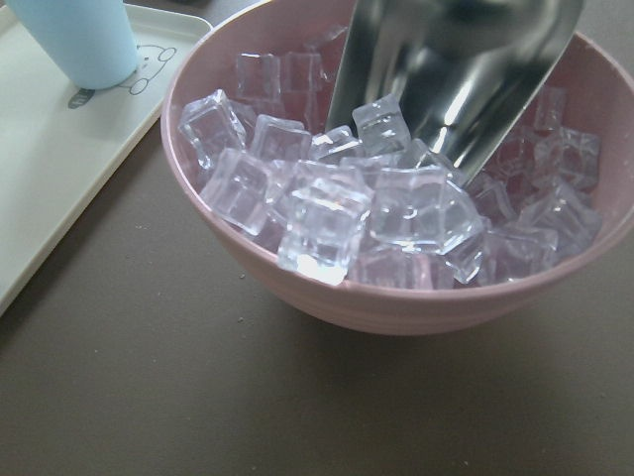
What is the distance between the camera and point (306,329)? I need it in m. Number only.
0.248
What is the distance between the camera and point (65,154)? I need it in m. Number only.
0.332
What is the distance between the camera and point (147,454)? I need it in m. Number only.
0.221
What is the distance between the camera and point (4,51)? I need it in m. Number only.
0.406
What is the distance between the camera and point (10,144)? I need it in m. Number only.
0.342
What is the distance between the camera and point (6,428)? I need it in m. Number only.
0.233
